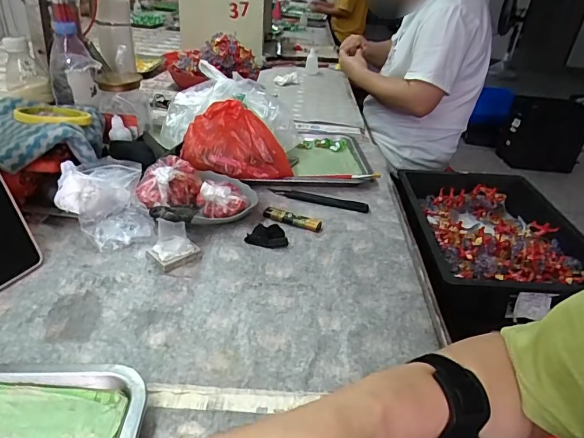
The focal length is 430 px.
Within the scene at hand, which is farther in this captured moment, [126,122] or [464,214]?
[464,214]

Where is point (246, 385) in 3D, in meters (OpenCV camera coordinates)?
(-0.038, 0.139, 0.355)

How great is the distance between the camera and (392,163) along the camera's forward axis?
1195 mm

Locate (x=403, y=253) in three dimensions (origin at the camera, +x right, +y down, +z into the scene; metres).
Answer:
(0.138, 0.042, 0.530)

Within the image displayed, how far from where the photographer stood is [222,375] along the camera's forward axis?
0.363m

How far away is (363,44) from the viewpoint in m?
1.204

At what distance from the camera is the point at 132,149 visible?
62.6 centimetres

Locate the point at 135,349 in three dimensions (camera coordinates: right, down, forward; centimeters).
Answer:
(-13.9, 11.6, 38.0)

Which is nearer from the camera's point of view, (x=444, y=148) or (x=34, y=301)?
(x=34, y=301)

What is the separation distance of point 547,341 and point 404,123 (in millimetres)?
946

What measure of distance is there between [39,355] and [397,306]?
0.335m

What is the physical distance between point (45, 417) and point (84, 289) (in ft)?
0.479

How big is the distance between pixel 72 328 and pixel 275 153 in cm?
36.6

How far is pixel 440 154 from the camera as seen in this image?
1198 millimetres

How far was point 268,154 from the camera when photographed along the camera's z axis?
0.632m

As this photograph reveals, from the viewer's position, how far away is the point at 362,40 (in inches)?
47.08

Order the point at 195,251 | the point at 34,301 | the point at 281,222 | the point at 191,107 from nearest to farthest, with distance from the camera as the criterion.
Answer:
the point at 34,301 < the point at 195,251 < the point at 281,222 < the point at 191,107

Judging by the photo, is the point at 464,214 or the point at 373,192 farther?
the point at 464,214

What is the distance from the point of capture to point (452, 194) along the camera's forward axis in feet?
3.309

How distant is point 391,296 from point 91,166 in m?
0.390

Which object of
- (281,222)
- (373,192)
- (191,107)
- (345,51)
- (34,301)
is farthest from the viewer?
(345,51)

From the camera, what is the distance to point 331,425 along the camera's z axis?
206 millimetres
